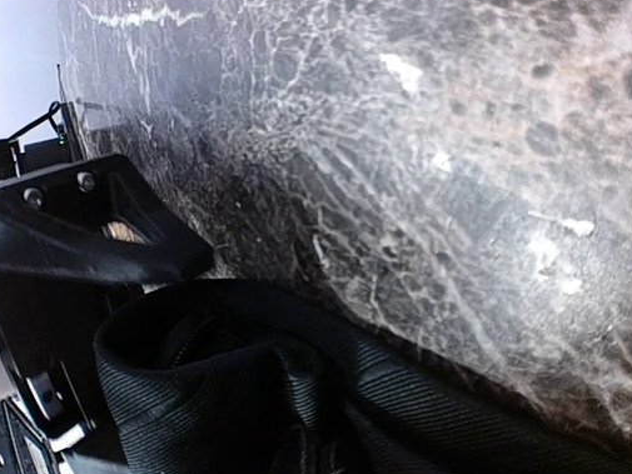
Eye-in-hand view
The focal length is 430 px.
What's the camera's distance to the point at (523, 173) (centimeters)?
I'd say 4.5 centimeters.
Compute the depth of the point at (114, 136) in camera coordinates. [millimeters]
Around 238 millimeters.
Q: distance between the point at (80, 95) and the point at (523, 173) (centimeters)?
The distance is about 40.7 centimeters.
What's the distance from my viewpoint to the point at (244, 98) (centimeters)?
It's about 9.3 centimeters away.
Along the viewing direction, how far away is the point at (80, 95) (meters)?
0.345 meters or so.
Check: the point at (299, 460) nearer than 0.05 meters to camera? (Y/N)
N.
